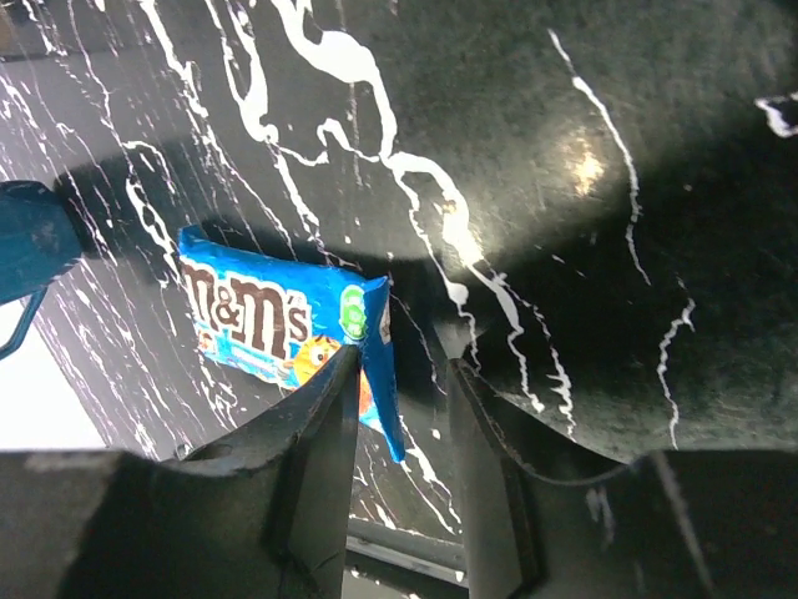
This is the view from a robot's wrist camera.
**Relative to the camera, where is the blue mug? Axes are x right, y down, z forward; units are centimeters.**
[-24.0, -4.0, 31.8]

